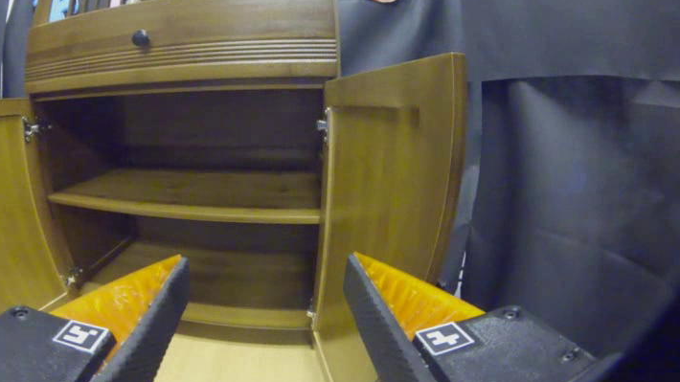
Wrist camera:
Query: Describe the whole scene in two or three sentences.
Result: A wooden cabinet stands with its doors wide open, showing an empty interior divided by a shelf, with a drawer front above. Dark sheeting hangs to the right. Black and orange gripper fingers with square black-and-white markers reach in from the bottom of the view.
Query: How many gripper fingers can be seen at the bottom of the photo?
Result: Two gripper fingers can be seen.
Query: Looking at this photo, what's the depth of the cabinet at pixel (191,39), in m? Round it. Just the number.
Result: 0.28
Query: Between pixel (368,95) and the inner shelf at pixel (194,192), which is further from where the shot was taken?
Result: inner shelf at pixel (194,192)
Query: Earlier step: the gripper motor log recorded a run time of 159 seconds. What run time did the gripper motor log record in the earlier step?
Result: 159 seconds
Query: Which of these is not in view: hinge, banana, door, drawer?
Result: Banana
